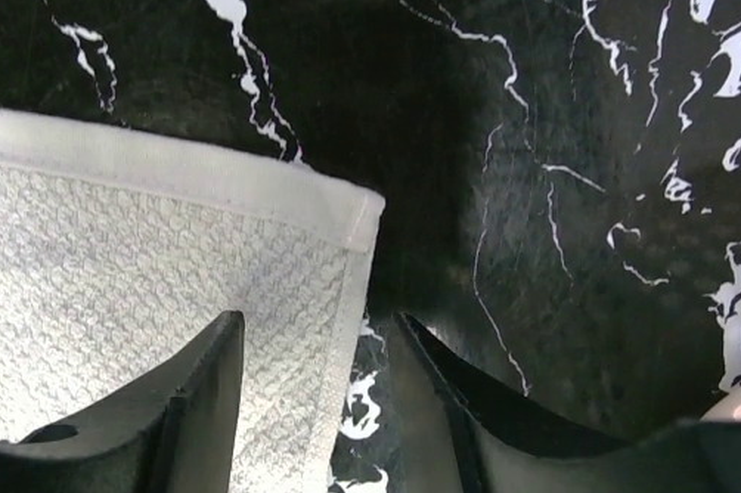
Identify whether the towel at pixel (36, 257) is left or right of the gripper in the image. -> left
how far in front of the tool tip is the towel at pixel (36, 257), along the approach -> Looks like 17 millimeters.
